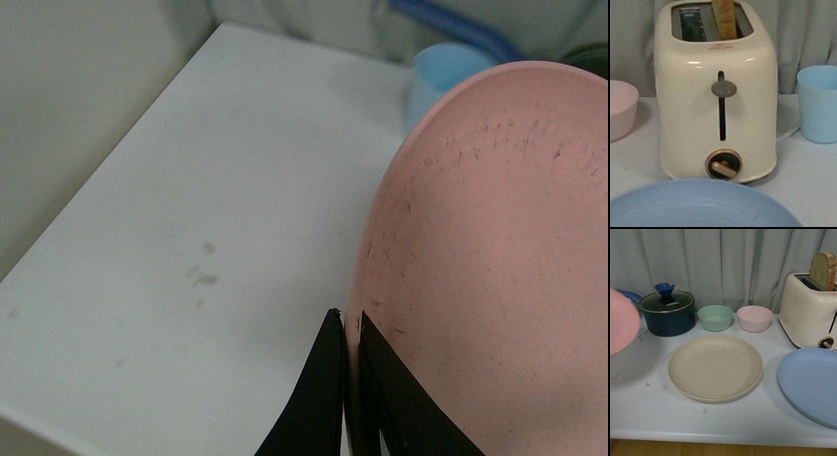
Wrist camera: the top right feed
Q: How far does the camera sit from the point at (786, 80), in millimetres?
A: 706 millimetres
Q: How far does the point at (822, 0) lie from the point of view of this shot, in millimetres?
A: 628 millimetres
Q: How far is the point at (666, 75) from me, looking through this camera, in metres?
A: 0.463 metres
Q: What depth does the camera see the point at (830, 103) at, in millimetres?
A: 571 millimetres
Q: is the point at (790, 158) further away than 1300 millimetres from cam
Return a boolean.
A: false
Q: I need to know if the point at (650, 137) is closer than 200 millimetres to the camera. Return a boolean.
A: false
